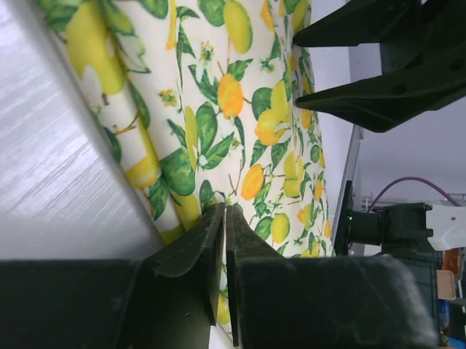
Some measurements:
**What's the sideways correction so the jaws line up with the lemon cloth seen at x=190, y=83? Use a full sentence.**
Measured sideways from the fingers, the position of the lemon cloth seen at x=190, y=83 is 13mm to the left.

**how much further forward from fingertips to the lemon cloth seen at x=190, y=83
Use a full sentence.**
Projected onto the approach axis, the distance from the fingertips to the lemon cloth seen at x=190, y=83 comes to 24mm.

